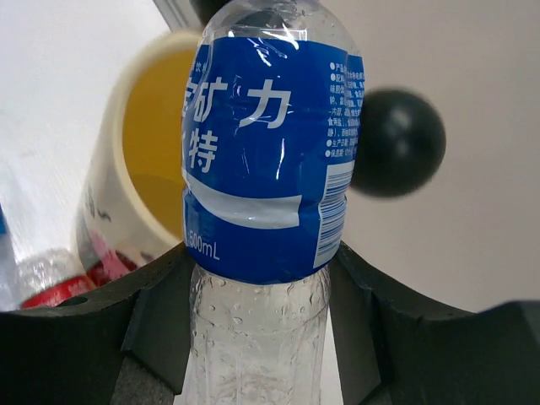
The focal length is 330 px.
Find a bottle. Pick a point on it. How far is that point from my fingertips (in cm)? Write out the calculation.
Where the fingertips would meet: pixel (264, 242), depth ≈ 14.9 cm
Bottle: pixel (274, 94), depth ≈ 8.8 cm
Ahead = object depth - fingertip depth = 8.8 - 14.9 = -6.1 cm
Right of the fingertips ≈ 0.5 cm
Down from the fingertips ≈ -4.7 cm
Distance = √(ahead² + right² + down²) = √((-6.1)² + 0.5² + (-4.7)²) = 7.7 cm
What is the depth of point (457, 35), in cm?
36.7
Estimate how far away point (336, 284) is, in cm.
11.9
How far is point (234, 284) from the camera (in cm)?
10.9
